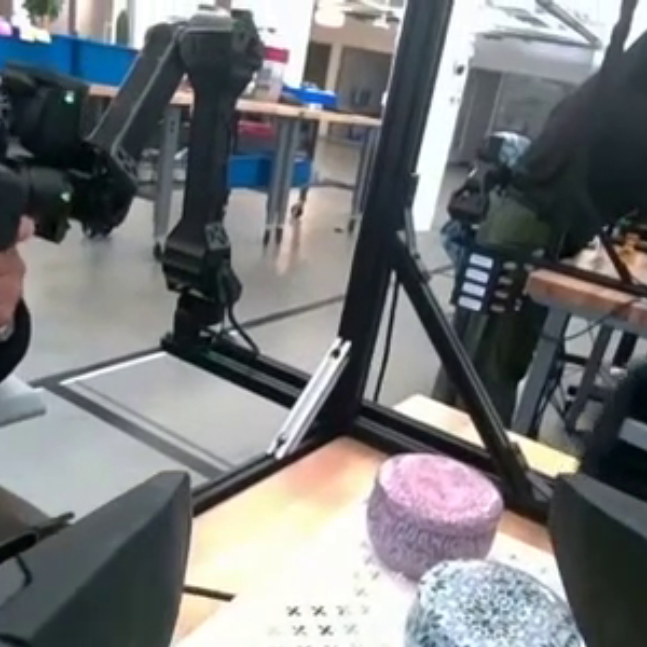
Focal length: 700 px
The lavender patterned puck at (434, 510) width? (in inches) 2.3 in
